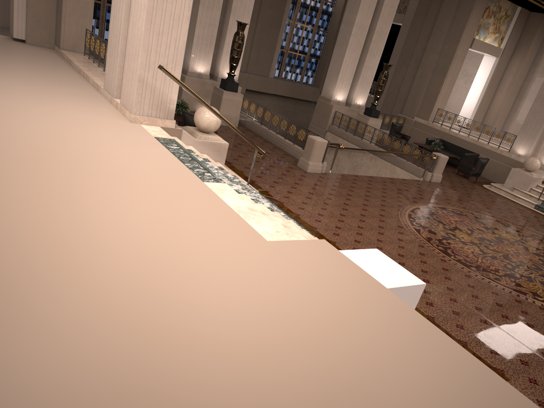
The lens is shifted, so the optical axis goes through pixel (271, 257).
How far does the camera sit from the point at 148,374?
265 cm

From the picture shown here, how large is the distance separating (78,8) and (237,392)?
38.5 feet

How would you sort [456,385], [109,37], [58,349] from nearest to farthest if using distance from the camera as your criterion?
[58,349], [456,385], [109,37]

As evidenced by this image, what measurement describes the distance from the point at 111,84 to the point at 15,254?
5.81 meters

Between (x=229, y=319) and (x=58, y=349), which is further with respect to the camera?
(x=229, y=319)

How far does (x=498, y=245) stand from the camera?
33.3 ft

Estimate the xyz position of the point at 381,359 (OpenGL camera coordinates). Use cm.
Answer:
(79, -73, -337)

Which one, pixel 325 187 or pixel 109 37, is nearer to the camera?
pixel 109 37

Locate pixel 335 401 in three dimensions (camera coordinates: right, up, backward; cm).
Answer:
(39, -87, -285)

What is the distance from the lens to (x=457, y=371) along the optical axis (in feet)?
11.4

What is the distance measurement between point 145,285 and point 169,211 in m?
1.48

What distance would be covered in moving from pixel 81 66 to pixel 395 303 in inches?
357

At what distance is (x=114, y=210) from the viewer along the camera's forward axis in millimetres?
4430

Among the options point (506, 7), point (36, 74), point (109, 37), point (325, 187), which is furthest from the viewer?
point (506, 7)

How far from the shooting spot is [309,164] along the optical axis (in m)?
11.4

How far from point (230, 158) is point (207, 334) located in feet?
26.8

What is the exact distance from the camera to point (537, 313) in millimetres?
7355

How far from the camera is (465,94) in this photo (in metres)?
24.2

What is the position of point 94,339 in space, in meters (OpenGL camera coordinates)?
(-1.06, -0.49, -2.78)

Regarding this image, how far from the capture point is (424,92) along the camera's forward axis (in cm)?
1971

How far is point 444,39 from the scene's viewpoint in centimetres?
1883

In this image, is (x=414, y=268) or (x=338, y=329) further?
(x=414, y=268)

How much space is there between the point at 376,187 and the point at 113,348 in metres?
10.1
